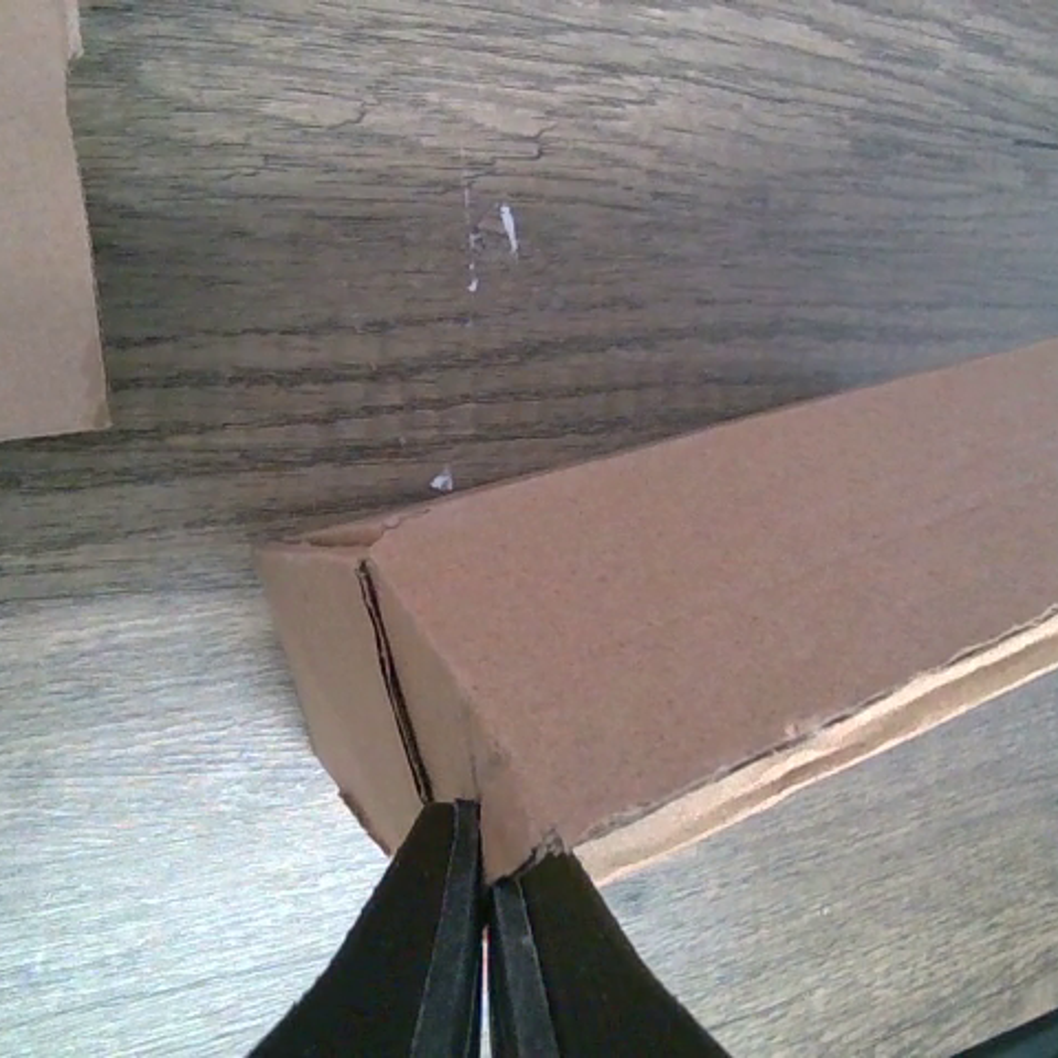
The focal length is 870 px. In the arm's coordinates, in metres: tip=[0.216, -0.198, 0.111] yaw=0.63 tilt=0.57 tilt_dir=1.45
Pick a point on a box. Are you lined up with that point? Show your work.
Box: pixel (589, 649)
Spot straight below the gripper: (387, 766)
Offset right in the picture ≈ 0.013 m
Offset up in the picture ≈ 0.021 m
Picture right, in the arm's axes = (cos(yaw), sin(yaw)) = (cos(0.63), sin(0.63)) = (0.808, 0.589)
Picture up, in the arm's axes = (-sin(yaw), cos(yaw)) = (-0.589, 0.808)
Move = offset right × picture right + offset up × picture up = 0.013 × (0.808, 0.589) + 0.021 × (-0.589, 0.808) = (-0.002, 0.025) m
New position = tip + move = (0.216, -0.198) + (-0.002, 0.025) = (0.214, -0.173) m
Distance to move = √((-0.002)² + 0.025²) = 0.025 m
Lined up (within 0.02 m)? 0.025 ≥ 0.02, so no
